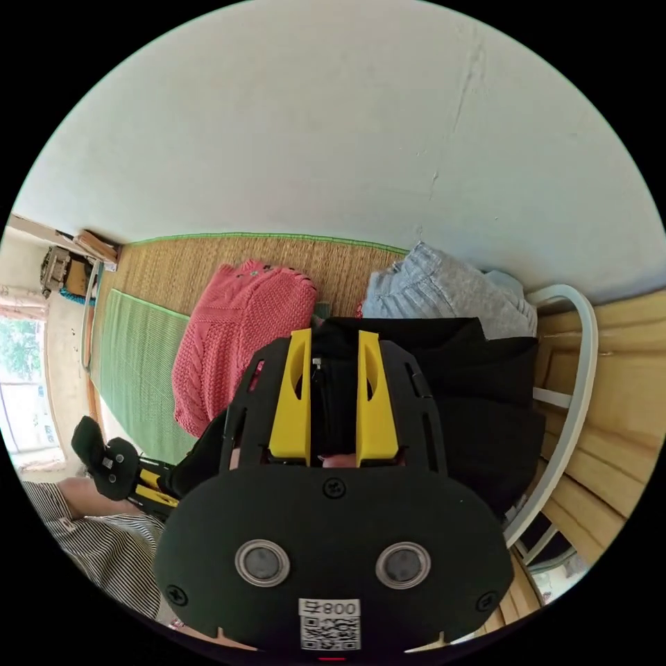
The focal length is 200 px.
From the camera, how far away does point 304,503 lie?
0.041m
